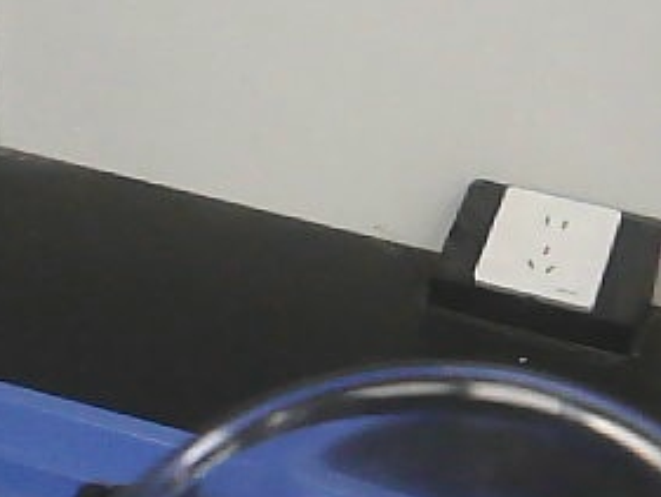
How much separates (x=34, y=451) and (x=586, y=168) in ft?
1.418

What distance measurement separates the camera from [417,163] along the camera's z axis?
0.883 m

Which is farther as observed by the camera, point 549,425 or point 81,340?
point 81,340

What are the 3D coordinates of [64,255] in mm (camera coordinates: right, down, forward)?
(-187, 5, 848)

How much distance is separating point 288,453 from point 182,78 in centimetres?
85.2

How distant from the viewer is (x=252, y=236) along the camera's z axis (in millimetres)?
897

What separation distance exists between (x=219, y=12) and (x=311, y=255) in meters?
0.201

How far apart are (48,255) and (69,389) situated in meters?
0.184

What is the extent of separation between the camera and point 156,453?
58.6cm

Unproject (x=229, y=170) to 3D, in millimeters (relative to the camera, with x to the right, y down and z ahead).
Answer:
(-81, -63, 953)

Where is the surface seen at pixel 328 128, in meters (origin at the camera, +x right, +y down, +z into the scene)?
(-0.001, -0.093, 0.903)

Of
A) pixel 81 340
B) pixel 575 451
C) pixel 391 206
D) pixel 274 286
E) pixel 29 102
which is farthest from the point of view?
pixel 29 102

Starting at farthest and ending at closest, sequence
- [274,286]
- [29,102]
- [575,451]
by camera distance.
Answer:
[29,102] > [274,286] > [575,451]

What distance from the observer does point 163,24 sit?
3.048ft

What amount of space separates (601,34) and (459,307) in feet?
0.699

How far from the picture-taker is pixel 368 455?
0.358 feet

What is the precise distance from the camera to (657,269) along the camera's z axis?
2.632 ft

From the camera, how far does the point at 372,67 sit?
2.854 feet

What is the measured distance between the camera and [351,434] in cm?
10.9

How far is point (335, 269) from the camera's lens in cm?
85.2

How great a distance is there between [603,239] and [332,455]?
0.725 meters

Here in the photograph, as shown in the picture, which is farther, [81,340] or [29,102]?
[29,102]
